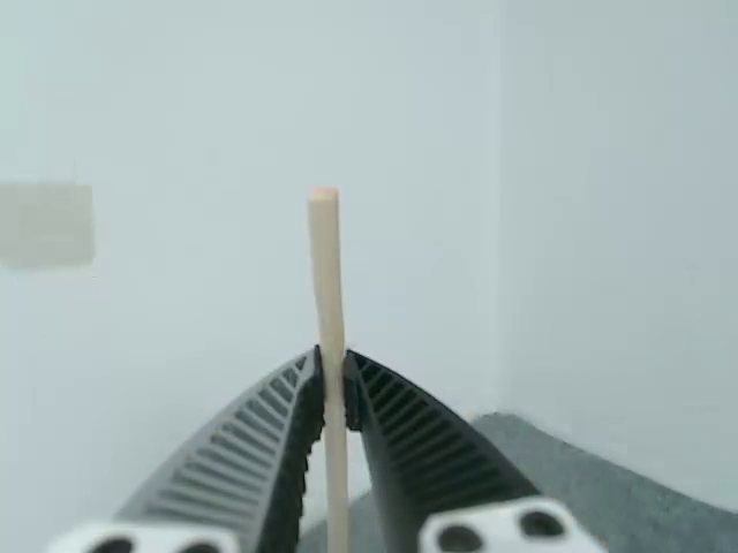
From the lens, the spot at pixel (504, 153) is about 65.8 cm away.
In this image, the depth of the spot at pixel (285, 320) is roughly 48.3 cm.
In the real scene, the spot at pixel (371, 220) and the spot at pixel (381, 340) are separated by 13.7 cm, point to point.
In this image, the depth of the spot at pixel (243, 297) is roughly 44.9 cm.
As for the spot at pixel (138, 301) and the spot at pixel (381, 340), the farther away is the spot at pixel (381, 340).
